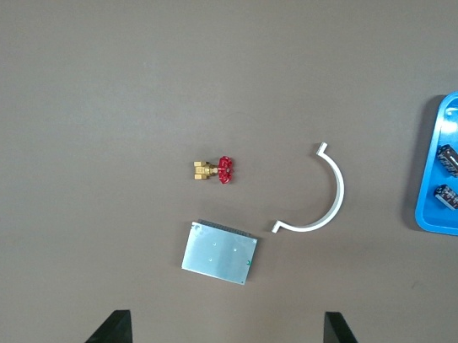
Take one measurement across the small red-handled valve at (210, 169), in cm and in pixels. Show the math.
Real size ≈ 7.2 cm
Edge pixels: (195, 169), (232, 169)
Size in pixels = 232 - 195 = 37 px
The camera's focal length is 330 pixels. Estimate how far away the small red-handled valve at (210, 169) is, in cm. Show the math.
Distance = focal length · real size / size in pixels = 330 · 7.2 / 37 = 64.2 cm
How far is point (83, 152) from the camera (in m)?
0.649
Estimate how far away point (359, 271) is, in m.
0.675
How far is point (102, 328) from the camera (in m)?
0.132
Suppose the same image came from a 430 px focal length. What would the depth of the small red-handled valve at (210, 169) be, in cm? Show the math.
Distance = focal length · real size / size in pixels = 430 · 7.2 / 37 = 83.7 cm
